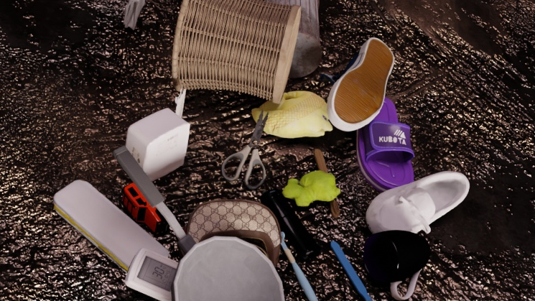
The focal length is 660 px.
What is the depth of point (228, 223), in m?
1.02
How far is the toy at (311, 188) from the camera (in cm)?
119.1
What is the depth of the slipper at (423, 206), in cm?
121.6
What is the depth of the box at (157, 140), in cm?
114.0
